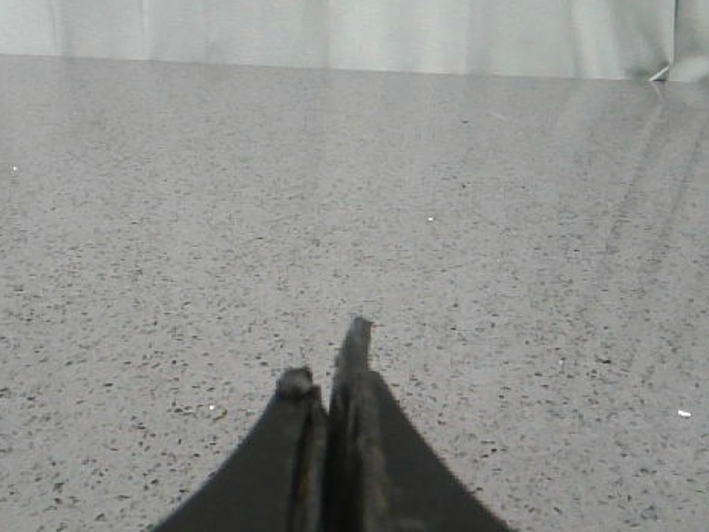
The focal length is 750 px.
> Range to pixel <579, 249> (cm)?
Roughly 38.3cm
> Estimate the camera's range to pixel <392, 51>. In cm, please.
Roughly 75.9cm
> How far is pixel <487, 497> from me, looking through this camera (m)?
Roughly 0.219m
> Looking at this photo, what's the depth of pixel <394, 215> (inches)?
Roughly 16.3in
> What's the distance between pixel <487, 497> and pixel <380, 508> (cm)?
Roughly 15.1cm
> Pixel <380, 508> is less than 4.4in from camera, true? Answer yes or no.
Yes
